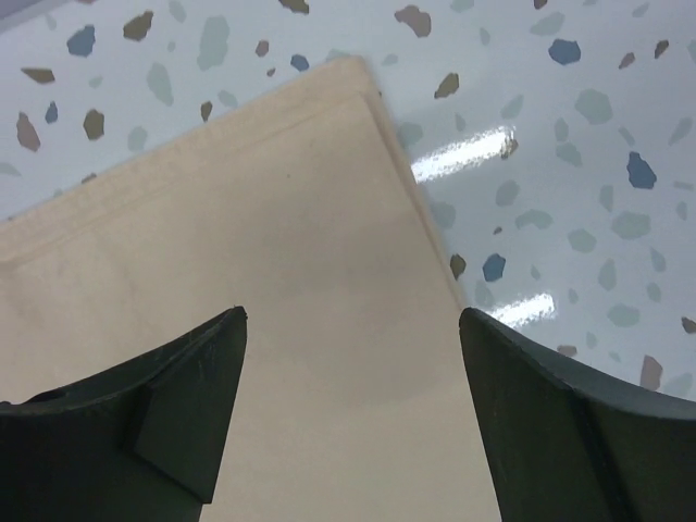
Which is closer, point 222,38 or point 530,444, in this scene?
point 530,444

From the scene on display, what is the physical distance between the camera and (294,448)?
26.3 cm

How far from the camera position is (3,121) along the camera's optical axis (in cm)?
23.3

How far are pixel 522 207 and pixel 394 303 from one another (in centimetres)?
8.7

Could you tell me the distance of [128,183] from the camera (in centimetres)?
23.6

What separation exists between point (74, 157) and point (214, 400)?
195 millimetres

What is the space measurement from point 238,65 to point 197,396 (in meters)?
0.182

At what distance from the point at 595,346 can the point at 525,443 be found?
179 millimetres

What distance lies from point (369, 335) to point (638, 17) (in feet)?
0.697

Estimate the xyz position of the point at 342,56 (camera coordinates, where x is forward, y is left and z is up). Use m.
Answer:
(0.218, 0.008, 0.109)

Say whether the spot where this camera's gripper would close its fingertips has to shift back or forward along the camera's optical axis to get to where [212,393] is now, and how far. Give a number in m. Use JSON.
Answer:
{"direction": "back", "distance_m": 0.036}

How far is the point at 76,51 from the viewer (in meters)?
0.224

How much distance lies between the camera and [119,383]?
0.267 ft

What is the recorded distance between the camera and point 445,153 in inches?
8.87

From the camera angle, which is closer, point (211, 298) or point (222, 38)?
point (222, 38)

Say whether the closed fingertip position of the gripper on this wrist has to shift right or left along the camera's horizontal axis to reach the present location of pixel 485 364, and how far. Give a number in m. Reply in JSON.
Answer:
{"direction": "right", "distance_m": 0.038}

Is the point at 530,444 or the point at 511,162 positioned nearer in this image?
the point at 530,444

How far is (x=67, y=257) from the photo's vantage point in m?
0.246

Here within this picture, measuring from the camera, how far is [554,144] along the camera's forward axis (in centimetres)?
22.2

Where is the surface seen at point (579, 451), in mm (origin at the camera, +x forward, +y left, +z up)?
(71, -37, -31)

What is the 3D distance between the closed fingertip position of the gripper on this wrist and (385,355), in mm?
106

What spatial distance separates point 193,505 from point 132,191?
0.189m

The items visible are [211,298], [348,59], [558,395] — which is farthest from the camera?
[211,298]

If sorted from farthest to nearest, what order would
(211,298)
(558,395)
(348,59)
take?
(211,298) → (348,59) → (558,395)

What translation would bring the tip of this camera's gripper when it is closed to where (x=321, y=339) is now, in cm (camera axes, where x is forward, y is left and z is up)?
(9.9, 1.9, -2.4)

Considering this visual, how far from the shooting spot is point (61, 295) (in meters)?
0.250

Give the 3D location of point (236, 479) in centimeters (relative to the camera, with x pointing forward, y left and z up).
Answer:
(26.9, 7.6, -13.4)
